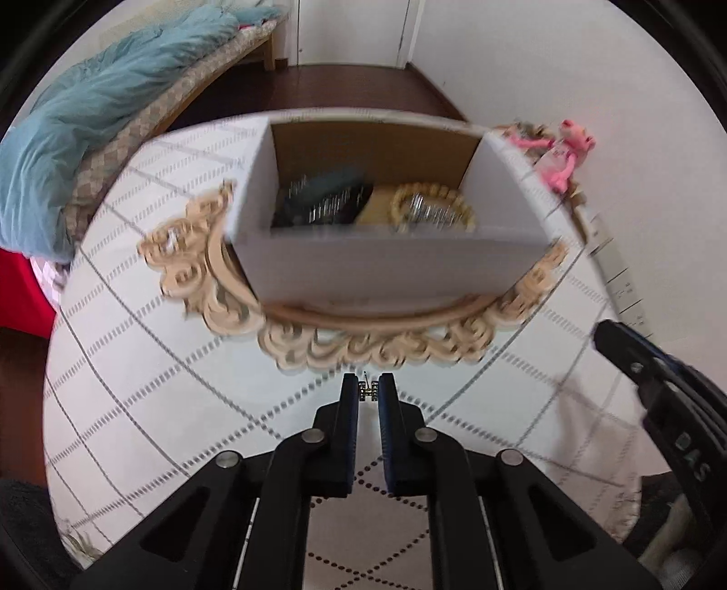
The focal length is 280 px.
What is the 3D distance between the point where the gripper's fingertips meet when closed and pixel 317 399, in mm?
40

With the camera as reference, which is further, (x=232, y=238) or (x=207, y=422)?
(x=207, y=422)

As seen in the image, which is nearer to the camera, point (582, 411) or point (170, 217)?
point (582, 411)

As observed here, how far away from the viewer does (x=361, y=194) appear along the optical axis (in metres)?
0.167

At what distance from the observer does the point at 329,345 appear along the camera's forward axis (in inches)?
6.66

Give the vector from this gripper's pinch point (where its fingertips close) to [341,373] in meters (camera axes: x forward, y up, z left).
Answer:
(0.032, -0.004, 0.014)

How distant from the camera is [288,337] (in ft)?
0.552

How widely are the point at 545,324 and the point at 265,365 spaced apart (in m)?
0.212

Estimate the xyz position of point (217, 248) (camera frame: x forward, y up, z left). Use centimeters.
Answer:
(19.1, 4.7, 11.4)

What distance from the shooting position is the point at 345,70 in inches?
58.95

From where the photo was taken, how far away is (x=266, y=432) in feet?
0.465

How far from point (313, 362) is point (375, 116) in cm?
18.2

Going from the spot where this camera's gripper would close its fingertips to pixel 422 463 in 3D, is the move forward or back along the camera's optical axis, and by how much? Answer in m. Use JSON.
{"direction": "back", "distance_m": 0.064}

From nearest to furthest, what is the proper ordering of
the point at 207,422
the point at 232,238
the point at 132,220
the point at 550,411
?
1. the point at 232,238
2. the point at 207,422
3. the point at 550,411
4. the point at 132,220

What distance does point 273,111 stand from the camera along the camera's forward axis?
3.589 ft

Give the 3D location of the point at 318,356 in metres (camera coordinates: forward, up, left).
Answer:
(0.165, -0.029, 0.028)

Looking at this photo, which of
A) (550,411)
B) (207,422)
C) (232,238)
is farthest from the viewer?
(550,411)

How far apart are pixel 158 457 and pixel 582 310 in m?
0.360

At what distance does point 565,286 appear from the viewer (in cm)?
21.6

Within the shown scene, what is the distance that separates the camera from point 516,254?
5.77 inches

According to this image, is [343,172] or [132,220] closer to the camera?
[343,172]

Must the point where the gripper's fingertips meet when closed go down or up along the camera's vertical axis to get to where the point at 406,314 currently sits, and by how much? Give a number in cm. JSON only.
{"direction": "up", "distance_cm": 3.1}

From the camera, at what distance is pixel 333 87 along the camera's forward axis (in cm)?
129.3

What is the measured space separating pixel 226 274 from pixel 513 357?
214 millimetres

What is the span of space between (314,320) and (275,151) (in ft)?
0.450

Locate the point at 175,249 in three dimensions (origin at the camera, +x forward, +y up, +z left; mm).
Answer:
(186, 49, 156)

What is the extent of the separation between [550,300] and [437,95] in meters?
1.746
